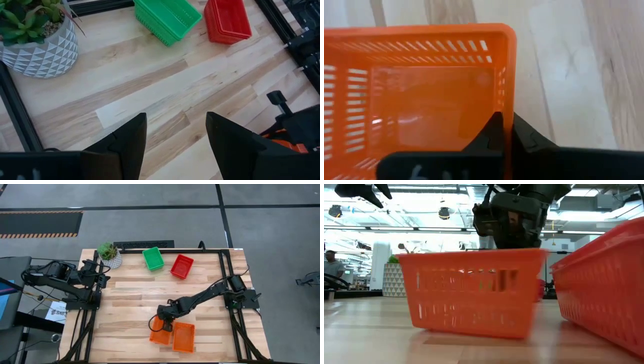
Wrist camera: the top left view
**Question:** Relative move from jaws to the white patterned pot at (37, 45)? Give it in cm.
**Answer:** Left 18.9 cm, up 4.0 cm, forward 14.3 cm

